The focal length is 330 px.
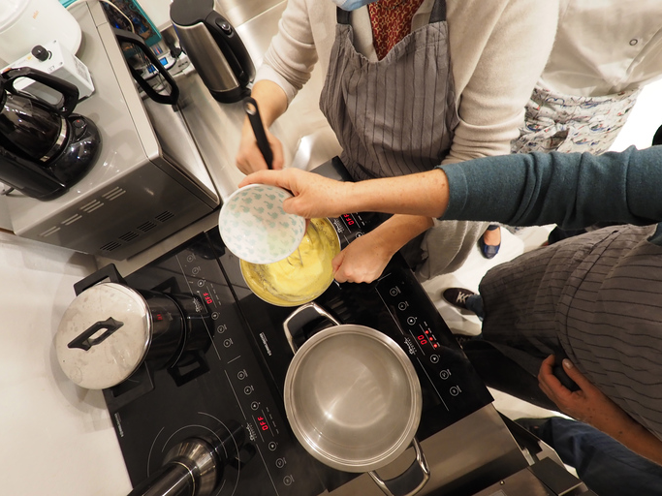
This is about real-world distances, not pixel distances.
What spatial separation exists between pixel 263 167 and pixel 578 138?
3.18 feet

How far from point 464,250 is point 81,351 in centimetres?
106

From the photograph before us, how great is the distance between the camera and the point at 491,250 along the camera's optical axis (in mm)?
1515

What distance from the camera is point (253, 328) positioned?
2.49ft

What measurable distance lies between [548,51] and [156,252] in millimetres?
1008

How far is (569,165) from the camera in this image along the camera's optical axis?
490 millimetres

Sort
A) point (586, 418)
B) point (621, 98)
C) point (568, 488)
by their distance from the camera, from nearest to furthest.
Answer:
point (568, 488)
point (586, 418)
point (621, 98)

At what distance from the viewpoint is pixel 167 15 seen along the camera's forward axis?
3.31 ft

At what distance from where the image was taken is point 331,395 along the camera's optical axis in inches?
25.8

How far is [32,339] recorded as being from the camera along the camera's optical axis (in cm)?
67

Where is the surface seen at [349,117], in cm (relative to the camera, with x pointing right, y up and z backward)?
(4, 30, -77)

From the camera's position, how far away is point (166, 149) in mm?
766

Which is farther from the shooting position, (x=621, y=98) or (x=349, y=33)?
(x=621, y=98)

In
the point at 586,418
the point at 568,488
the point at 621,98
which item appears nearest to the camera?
the point at 568,488

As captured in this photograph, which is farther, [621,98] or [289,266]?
[621,98]

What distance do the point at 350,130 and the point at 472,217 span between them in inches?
15.5

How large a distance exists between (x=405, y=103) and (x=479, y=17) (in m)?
0.18

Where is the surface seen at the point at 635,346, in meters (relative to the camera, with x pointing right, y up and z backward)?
(0.47, -0.15, -0.53)

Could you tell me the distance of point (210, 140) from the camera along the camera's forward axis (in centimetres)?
101

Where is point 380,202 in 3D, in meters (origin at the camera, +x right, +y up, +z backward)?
(0.08, 0.08, -0.56)

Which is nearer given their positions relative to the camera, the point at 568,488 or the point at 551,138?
the point at 568,488

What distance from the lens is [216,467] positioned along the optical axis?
658 mm

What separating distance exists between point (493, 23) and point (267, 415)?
2.68ft
